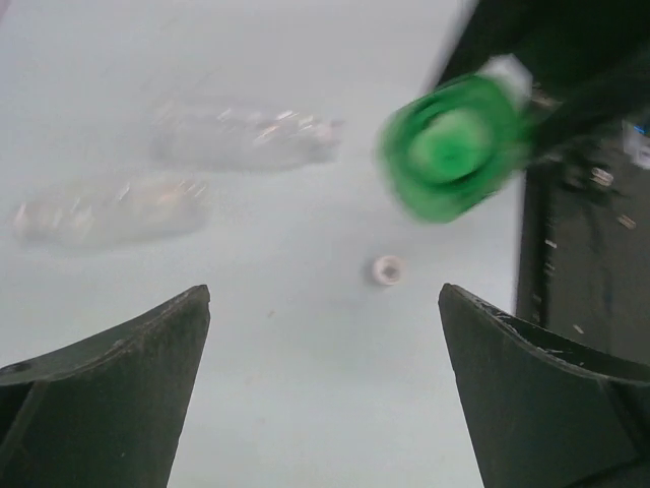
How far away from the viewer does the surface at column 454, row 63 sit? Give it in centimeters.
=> The surface at column 454, row 63 sits about 17.5 centimeters away.
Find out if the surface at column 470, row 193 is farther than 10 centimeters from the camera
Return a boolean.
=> true
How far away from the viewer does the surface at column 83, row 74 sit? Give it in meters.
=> About 0.501 meters.
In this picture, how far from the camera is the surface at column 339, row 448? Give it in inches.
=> Somewhere near 14.9 inches.
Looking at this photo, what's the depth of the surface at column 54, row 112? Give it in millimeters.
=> I'd say 487 millimeters.
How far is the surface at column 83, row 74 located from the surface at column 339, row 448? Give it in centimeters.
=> Roughly 53.8 centimeters.
